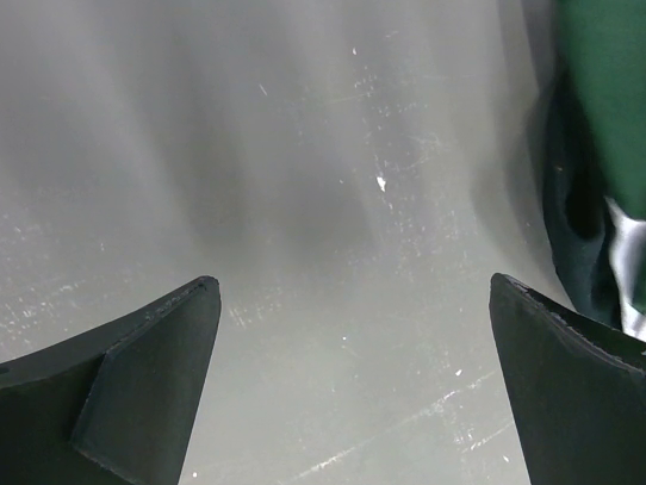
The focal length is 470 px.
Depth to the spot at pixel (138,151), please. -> I'd estimate 16.1 centimetres.
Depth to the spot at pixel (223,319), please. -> I'd estimate 18.9 centimetres.
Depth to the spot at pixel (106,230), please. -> I'd estimate 16.7 centimetres.
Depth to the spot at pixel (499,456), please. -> I'd estimate 25.6 centimetres.
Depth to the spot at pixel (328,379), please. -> I'd estimate 21.0 centimetres.
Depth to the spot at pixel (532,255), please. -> I'd estimate 21.9 centimetres.
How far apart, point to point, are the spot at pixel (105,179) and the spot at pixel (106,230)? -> It comes to 1.8 centimetres.
